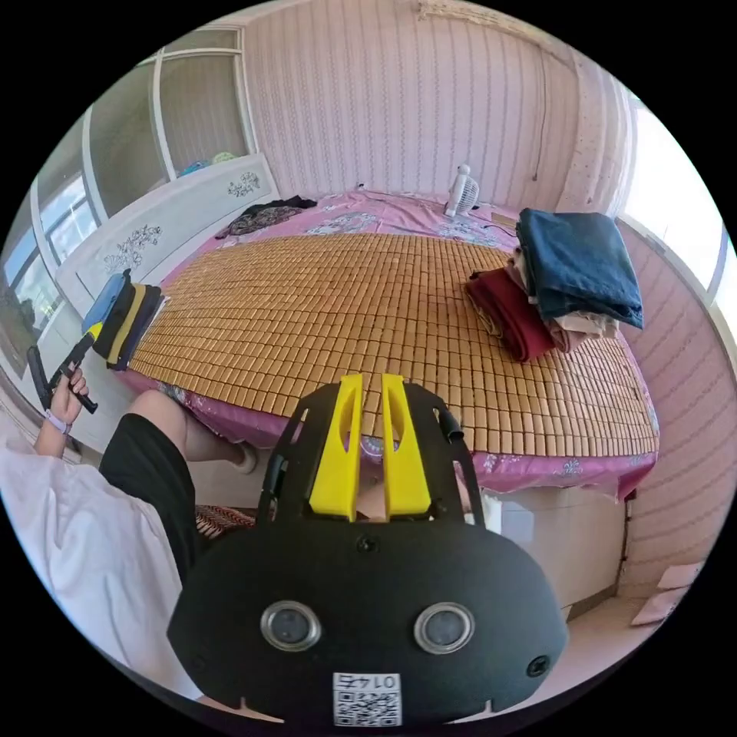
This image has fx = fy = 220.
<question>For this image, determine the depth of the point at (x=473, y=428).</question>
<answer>Roughly 354 millimetres</answer>
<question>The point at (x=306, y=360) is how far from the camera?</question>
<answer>Roughly 461 millimetres</answer>
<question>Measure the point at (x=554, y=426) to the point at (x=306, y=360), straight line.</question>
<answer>Roughly 545 millimetres</answer>
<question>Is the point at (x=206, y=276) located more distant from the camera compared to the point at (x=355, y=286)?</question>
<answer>Yes</answer>
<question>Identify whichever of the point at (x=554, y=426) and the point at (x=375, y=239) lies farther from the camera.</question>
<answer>The point at (x=375, y=239)</answer>
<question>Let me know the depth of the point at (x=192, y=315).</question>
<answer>Roughly 620 millimetres</answer>
